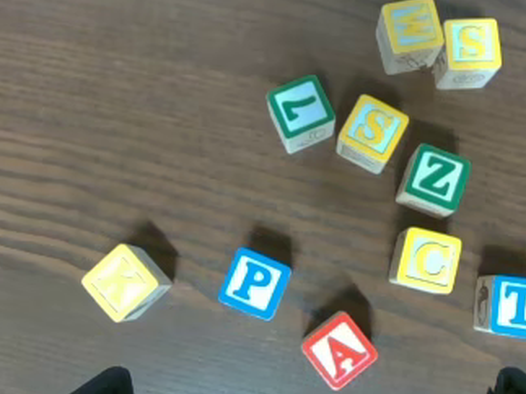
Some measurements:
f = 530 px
Query: Sweeping upward from the bottom border of the picture, would the yellow block at x=409, y=17 be reached after the yellow cube at x=376, y=122?
Options: yes | no
Result: yes
Query: Picture a shutter sliding up over the image from the bottom. Which gets covered first: the yellow cube at x=376, y=122 or the yellow block at x=409, y=17?
Options: the yellow block | the yellow cube
Result: the yellow cube
